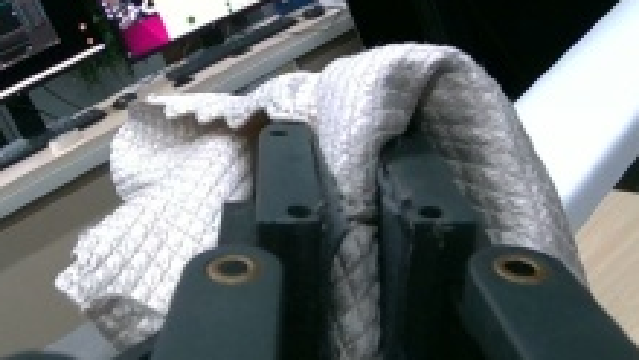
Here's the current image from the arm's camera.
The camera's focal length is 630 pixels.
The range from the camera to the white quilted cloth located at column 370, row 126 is 0.09 m.
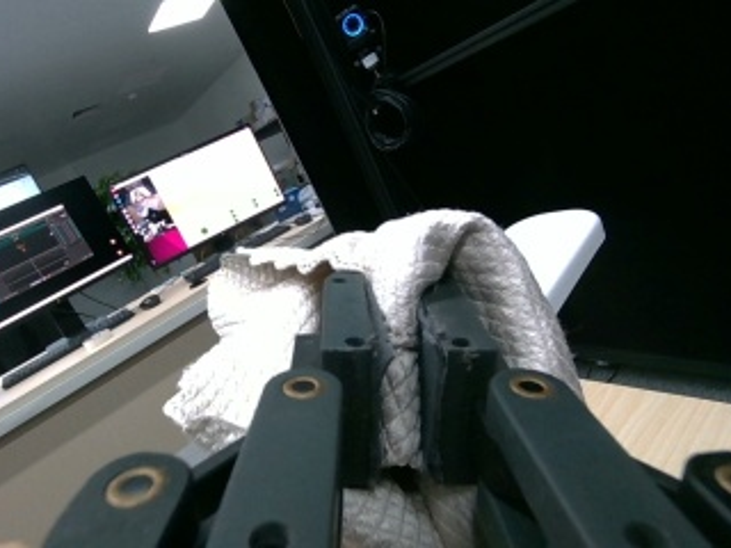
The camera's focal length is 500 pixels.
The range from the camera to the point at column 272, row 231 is 1.99 m.
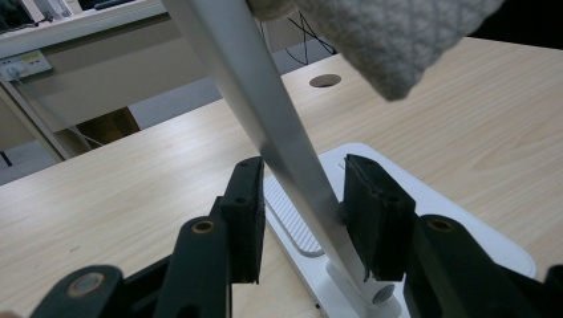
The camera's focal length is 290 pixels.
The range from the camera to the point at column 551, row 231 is 0.19 m.
